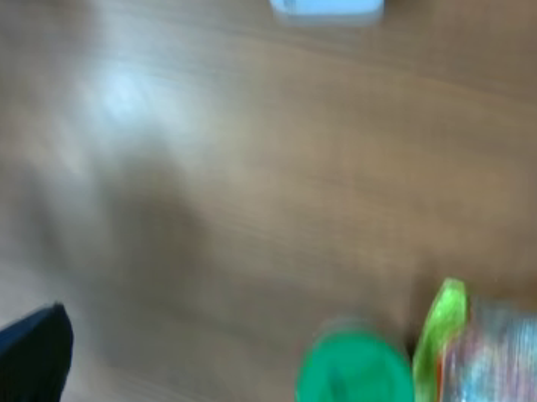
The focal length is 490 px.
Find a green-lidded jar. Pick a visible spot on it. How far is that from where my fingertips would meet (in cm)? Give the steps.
Where the fingertips would meet: pixel (306, 333), depth ≈ 9.5 cm
Green-lidded jar: pixel (354, 387), depth ≈ 26.5 cm
Ahead = object depth - fingertip depth = 26.5 - 9.5 = 17.0 cm
Right of the fingertips ≈ 2.5 cm
Down from the fingertips ≈ 9.2 cm
Total distance = sqrt(ahead^2 + right^2 + down^2) = sqrt(17.0^2 + 2.5^2 + 9.2^2) = 19.5 cm
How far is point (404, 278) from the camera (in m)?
0.352
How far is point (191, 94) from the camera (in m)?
0.400
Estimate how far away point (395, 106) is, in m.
0.377
